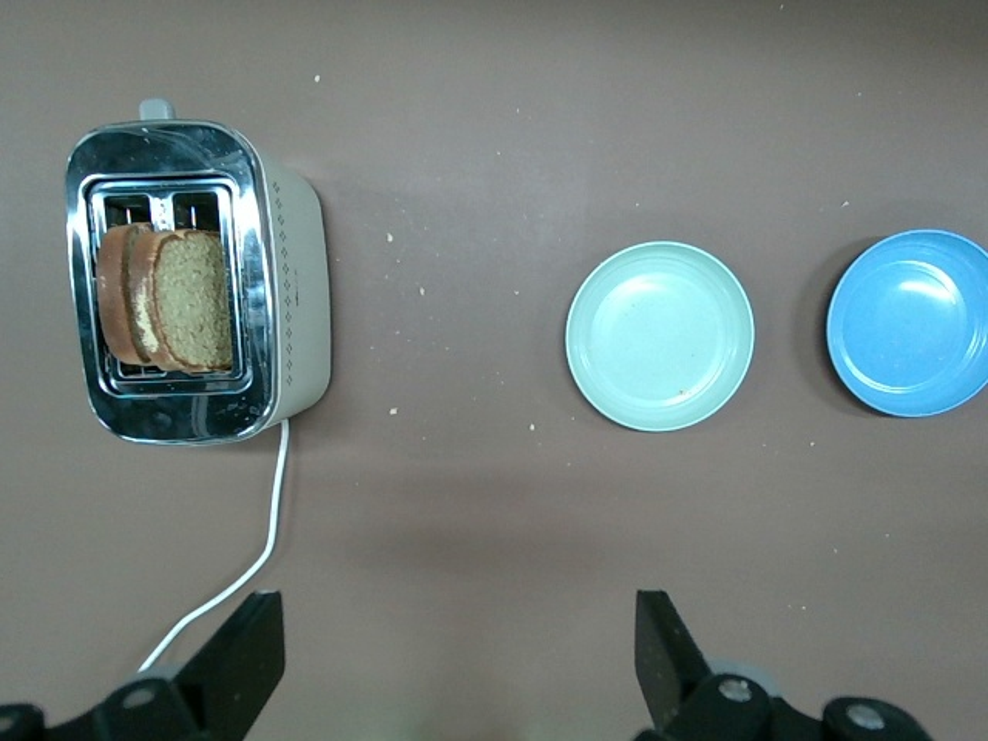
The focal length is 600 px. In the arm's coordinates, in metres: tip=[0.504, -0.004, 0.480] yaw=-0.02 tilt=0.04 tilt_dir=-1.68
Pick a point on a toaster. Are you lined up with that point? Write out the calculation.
Toaster: pixel (165, 170)
Going straight down, the gripper lands at: (491, 376)
Gap right in the picture ≈ -0.239 m
Gap up in the picture ≈ 0.183 m
Picture right, in the arm's axes = (cos(yaw), sin(yaw)) = (cos(-0.02), sin(-0.02)) = (1.000, -0.020)
Picture up, in the arm's axes = (-sin(yaw), cos(yaw)) = (0.020, 1.000)
Move = gap right * picture right + gap up * picture up = -0.239 * (1.000, -0.020) + 0.183 * (0.020, 1.000) = (-0.235, 0.188) m
Goal = tip + move = (0.504, -0.004) + (-0.235, 0.188) = (0.269, 0.184) m
Length of the move = sqrt((-0.235)^2 + 0.188^2) = 0.301 m
Lined up (within 0.02 m)? 0.301 >= 0.02, so no
